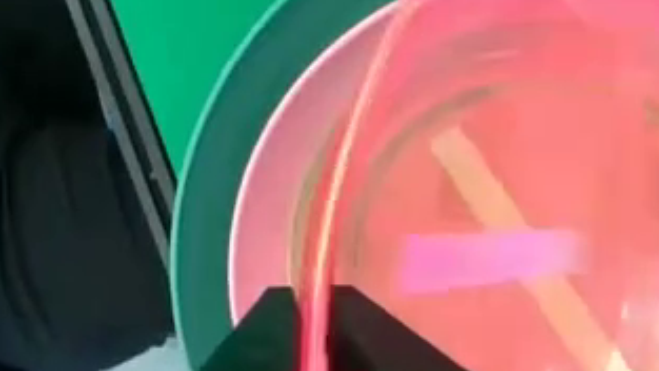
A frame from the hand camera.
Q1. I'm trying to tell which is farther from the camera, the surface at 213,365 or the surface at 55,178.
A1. the surface at 55,178

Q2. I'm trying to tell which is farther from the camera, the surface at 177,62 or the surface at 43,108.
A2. the surface at 43,108

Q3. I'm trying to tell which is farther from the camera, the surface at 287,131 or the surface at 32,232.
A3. the surface at 32,232

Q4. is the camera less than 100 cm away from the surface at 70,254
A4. yep

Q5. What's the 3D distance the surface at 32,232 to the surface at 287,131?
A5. 36.2 cm

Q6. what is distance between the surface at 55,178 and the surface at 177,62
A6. 27.6 cm

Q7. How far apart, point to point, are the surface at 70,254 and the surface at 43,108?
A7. 12.4 cm

